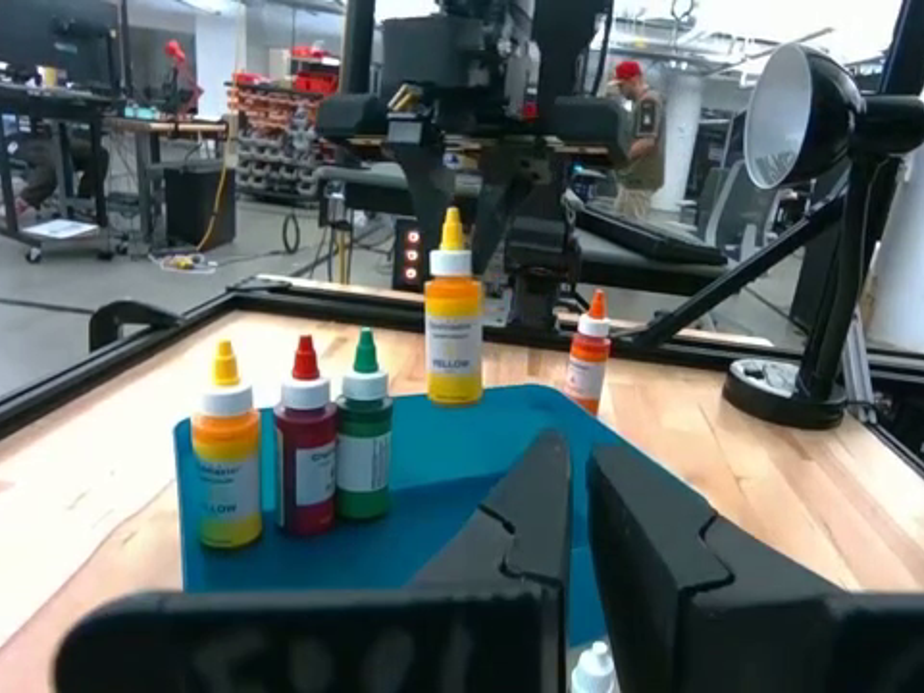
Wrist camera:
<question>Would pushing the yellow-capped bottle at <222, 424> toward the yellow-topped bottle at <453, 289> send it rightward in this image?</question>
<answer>yes</answer>
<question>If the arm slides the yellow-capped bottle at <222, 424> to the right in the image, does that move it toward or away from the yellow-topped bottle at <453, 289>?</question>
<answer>toward</answer>
